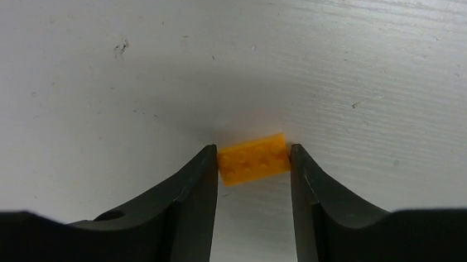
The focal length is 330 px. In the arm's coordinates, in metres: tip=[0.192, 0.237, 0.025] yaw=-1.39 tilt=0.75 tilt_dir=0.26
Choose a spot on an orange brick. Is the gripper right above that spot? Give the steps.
Orange brick: pixel (262, 157)
Going straight down, the gripper lands at: (255, 152)
Error right in the picture ≈ 0.003 m
Error up in the picture ≈ -0.002 m
Picture right, in the arm's axes = (cos(yaw), sin(yaw)) = (cos(-1.39), sin(-1.39)) = (0.180, -0.984)
Picture up, in the arm's axes = (-sin(yaw), cos(yaw)) = (0.984, 0.180)
Move = error right * picture right + error up * picture up = 0.003 * (0.180, -0.984) + (-0.002) * (0.984, 0.180) = (-0.001, -0.003) m
Target = tip + move = (0.192, 0.237) + (-0.001, -0.003) = (0.191, 0.234) m
Length of the move = sqrt((-0.001)^2 + (-0.003)^2) = 0.003 m
Lined up (within 0.02 m)? 0.003 < 0.02, so yes
